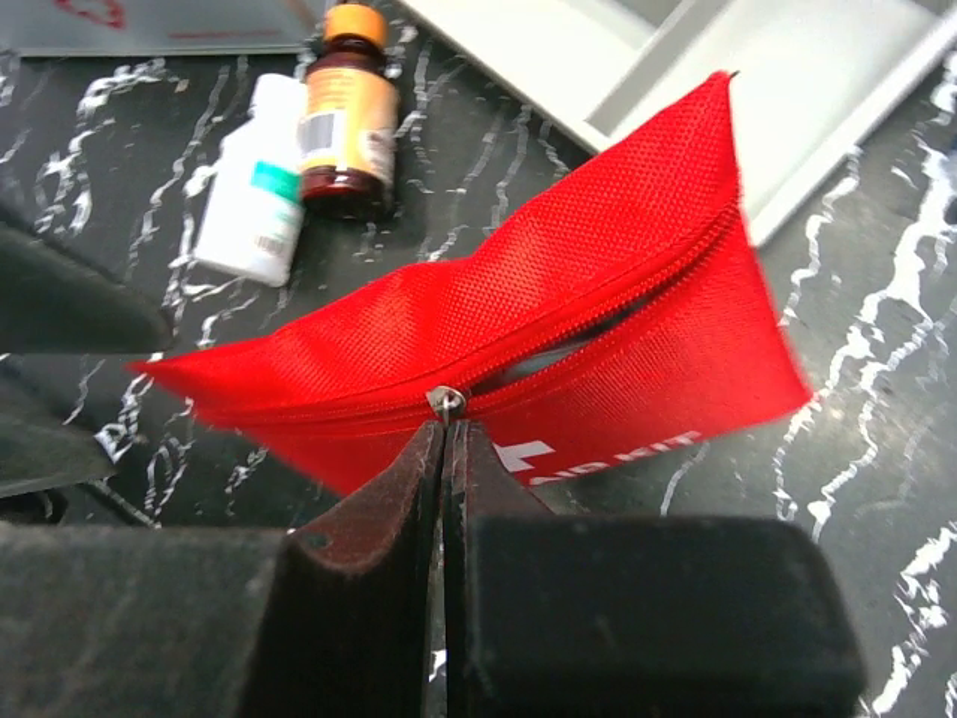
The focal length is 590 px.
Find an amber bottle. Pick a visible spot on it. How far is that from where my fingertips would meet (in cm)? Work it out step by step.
Where the fingertips would meet: at (447, 431), depth ≈ 14.9 cm
Amber bottle: at (353, 103), depth ≈ 27.0 cm
Forward = object depth − fingertip depth = 27.0 − 14.9 = 12.1 cm
Right of the fingertips ≈ -5.0 cm
Down from the fingertips ≈ -13.7 cm
Total distance = √(forward² + right² + down²) = √(12.1² + (-5.0)² + (-13.7)²) = 18.9 cm
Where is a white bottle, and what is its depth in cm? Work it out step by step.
Location: (250, 228)
Edge pixels: (238, 275), (289, 78)
Size in the image = √((289 − 238)² + (275 − 78)²) = 203 px
Physical size ≈ 10.2 cm
Distance = focal length × physical size / size in the image = 590 × 10.2 / 203 = 29.6 cm
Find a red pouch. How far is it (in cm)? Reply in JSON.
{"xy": [622, 272], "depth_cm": 12.5}
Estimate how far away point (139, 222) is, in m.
0.35
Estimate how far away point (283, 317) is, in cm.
31.6
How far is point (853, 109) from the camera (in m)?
0.25
